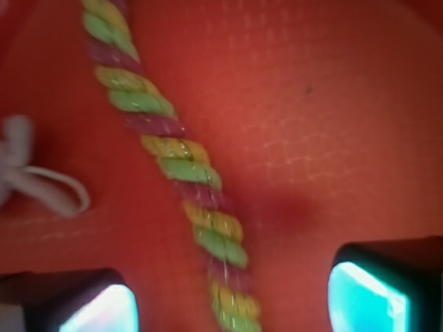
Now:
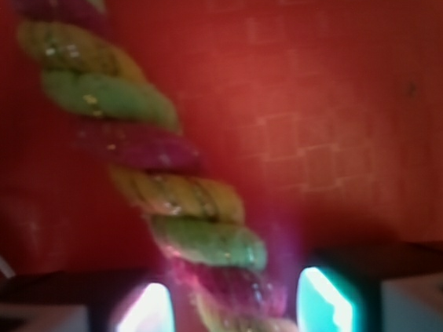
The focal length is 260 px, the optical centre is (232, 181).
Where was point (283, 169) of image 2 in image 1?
[230, 137]
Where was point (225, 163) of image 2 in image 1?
[200, 135]
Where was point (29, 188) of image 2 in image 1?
[96, 151]
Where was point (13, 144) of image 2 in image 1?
[88, 128]
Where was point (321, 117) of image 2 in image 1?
[250, 109]
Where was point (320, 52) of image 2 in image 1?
[248, 74]
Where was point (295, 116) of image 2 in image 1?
[236, 109]
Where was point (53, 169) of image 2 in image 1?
[110, 140]
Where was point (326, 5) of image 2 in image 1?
[250, 49]
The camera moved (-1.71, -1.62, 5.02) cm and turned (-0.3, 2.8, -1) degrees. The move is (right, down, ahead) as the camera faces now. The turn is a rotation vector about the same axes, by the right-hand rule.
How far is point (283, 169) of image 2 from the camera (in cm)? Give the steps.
Match in image 1: (230, 137)
Lens distortion: small
With the camera's turn undone = (230, 137) rotated by (0.3, -2.8, 1) degrees = (218, 135)
Shift in x = 218 - 283 = -65 px
Pixels from centre = 218 - 232 = -14 px
Depth = (focal length * move right - pixels from centre * move ahead) / shift = (260 * (-1.71) - (-14) * 5.02) / (-65) = (-444.6 - (-70.28)) / (-65) = -374.32 / (-65) = 5.8 cm
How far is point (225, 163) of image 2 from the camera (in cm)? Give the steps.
Match in image 1: (200, 135)
Lens distortion: small
With the camera's turn undone = (200, 135) rotated by (0.3, -2.8, 1) degrees = (188, 133)
Shift in x = 188 - 225 = -37 px
Pixels from centre = 188 - 232 = -44 px
Depth = (focal length * move right - pixels from centre * move ahead) / shift = (260 * (-1.71) - (-44) * 5.02) / (-37) = (-444.6 - (-220.88)) / (-37) = -223.72 / (-37) = 6.0 cm
